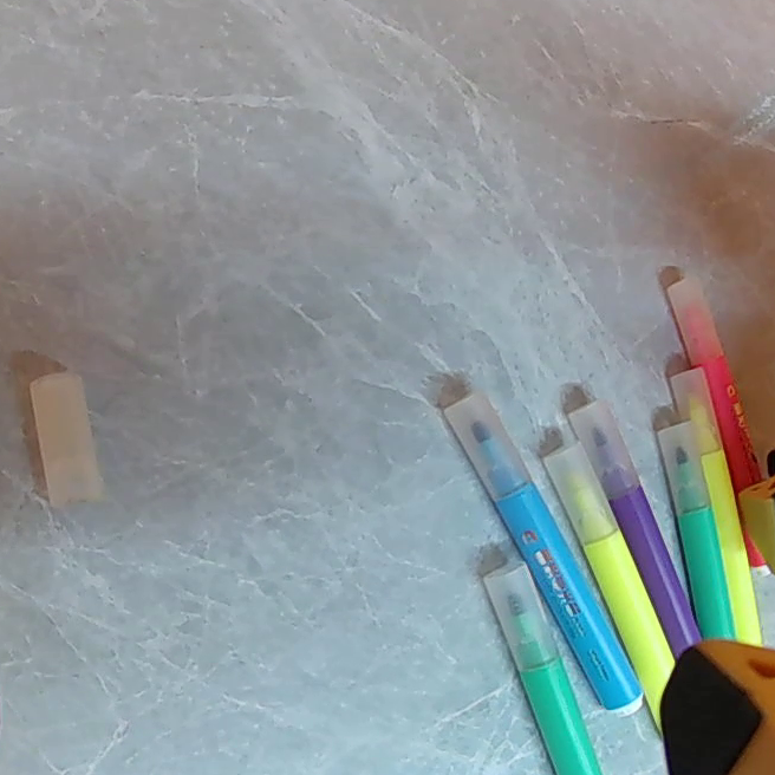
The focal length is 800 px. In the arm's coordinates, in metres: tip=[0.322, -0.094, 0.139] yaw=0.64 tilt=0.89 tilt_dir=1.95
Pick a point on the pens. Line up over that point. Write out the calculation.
Pens: at (649, 538)
Where the gripper would land: (124, 621)
Offset right in the image ≈ 0.183 m
Offset up in the image ≈ 0.021 m
Image right, in the arm's axes = (cos(yaw), sin(yaw)) = (cos(0.64), sin(0.64)) = (0.802, 0.597)
Image up, in the arm's axes = (-sin(yaw), cos(yaw)) = (-0.597, 0.802)
Move = offset right · image right + offset up · image up = 0.183 · (0.802, 0.597) + 0.021 · (-0.597, 0.802) = (0.134, 0.126) m
Goal = tip + move = (0.322, -0.094) + (0.134, 0.126) = (0.456, 0.032) m
Distance to move = √(0.134² + 0.126²) = 0.184 m
Lined up before the move (within 0.02 m)? 0.184 ≥ 0.02, so no
